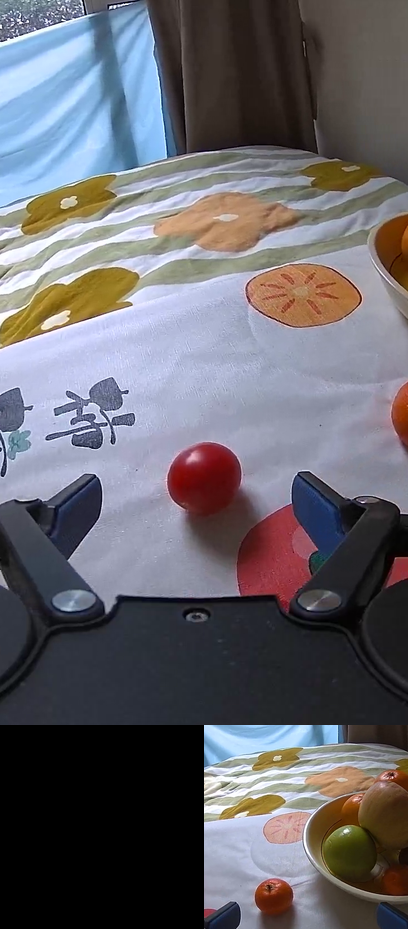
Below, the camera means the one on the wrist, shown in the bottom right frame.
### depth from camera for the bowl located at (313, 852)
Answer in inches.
9 in.

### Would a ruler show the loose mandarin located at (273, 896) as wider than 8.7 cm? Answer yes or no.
No.

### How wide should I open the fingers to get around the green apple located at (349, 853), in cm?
5 cm.

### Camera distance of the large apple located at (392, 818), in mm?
185 mm.

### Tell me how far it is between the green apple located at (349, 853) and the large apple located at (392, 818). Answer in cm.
5 cm.

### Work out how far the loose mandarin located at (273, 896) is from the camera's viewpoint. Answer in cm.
20 cm.

